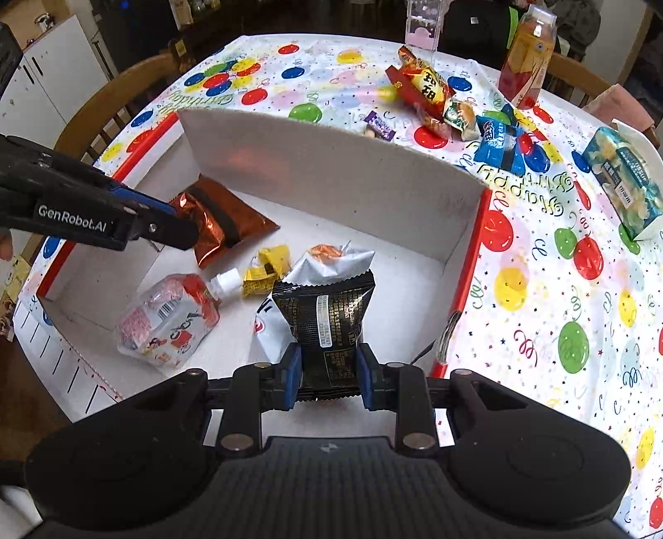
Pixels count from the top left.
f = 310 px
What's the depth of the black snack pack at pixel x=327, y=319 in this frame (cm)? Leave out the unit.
14.2
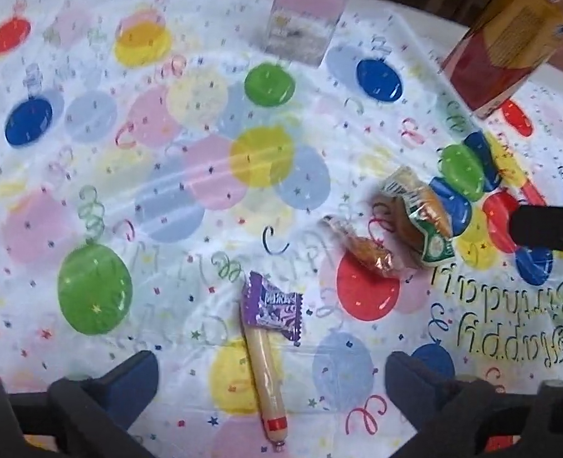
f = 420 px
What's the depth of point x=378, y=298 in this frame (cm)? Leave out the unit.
25.5
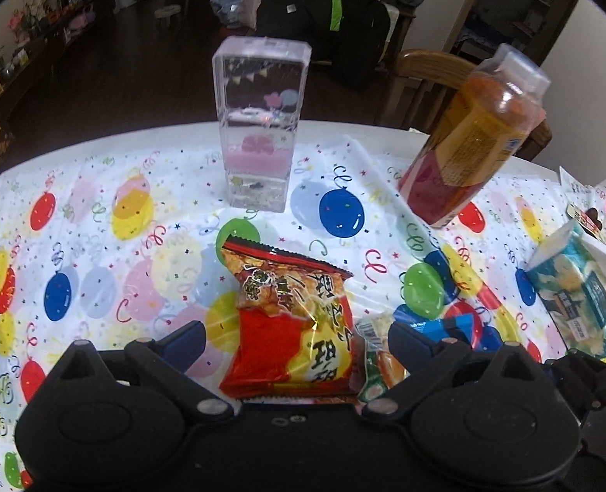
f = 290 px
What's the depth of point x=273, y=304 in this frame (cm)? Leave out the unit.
15.5
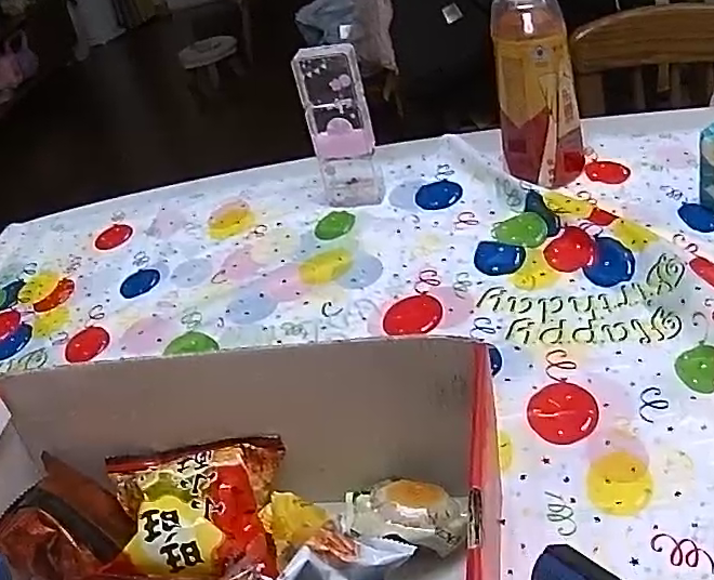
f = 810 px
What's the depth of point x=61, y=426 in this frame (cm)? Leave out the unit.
44.3
